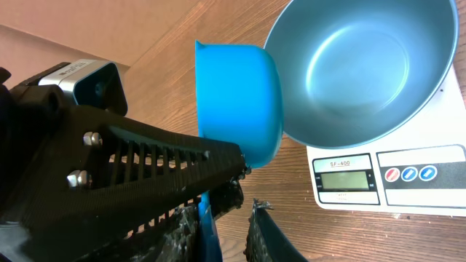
Should a planner that only sees the right half of the picture be able to grasp the white scale @ (397, 175)?
Answer: yes
Suppose I mirror this picture across its vertical axis. Would the white scale @ (397, 175) then appear on the right or left?
Answer: left
